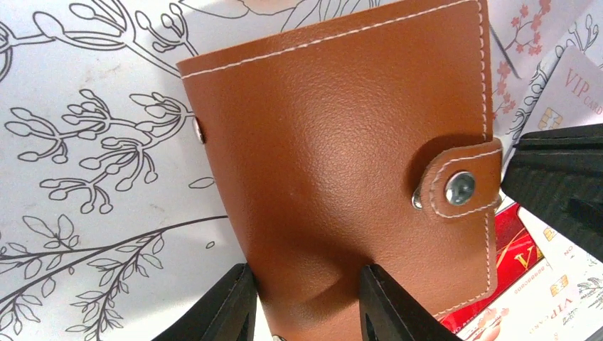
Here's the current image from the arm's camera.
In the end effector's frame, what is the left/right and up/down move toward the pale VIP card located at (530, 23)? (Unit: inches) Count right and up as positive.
[3.0, 2.9]

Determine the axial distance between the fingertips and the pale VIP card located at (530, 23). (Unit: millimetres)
46

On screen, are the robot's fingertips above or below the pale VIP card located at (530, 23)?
below

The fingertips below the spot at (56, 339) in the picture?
no

